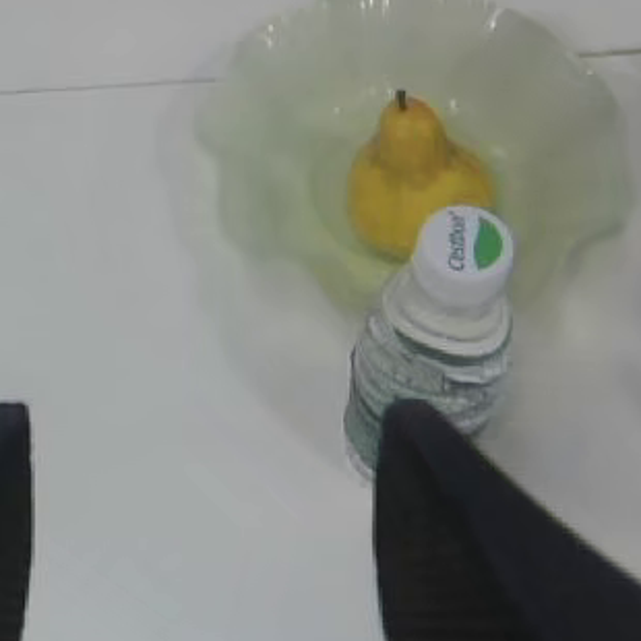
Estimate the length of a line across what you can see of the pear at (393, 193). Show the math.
Physical span: about 7.0 cm
Opposite edges: (354, 230), (454, 138)
Span in the image = sqrt((454 - 354)^2 + (230 - 138)^2) = 136 px
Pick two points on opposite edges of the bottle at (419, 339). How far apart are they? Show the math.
Physical span: about 5.7 cm
Opposite edges: (359, 333), (507, 349)
Span in the image = sqrt((507 - 359)^2 + (349 - 333)^2) = 149 px
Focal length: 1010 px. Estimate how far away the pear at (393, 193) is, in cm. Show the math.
Distance from the camera = focal length * physical span / span in the image = 1010 * 7.0 / 136 = 52.0 cm
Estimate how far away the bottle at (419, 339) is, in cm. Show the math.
Distance from the camera = focal length * physical span / span in the image = 1010 * 5.7 / 149 = 38.6 cm
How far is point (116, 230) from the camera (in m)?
0.568
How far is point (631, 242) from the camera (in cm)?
54.2
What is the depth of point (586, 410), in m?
0.490
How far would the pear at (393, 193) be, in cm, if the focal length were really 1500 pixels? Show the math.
Distance from the camera = focal length * physical span / span in the image = 1500 * 7.0 / 136 = 77.2 cm
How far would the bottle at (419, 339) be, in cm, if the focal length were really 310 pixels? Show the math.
Distance from the camera = focal length * physical span / span in the image = 310 * 5.7 / 149 = 11.9 cm
